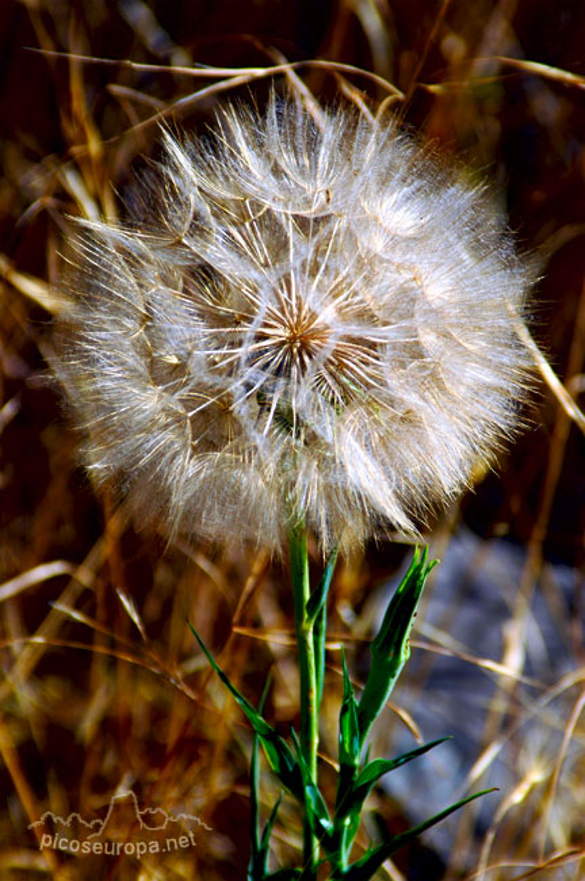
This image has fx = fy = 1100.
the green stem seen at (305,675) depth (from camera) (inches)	7.8
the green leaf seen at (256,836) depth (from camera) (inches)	8.1
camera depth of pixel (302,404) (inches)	7.6
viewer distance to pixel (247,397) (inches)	7.8
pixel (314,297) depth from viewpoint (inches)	8.0
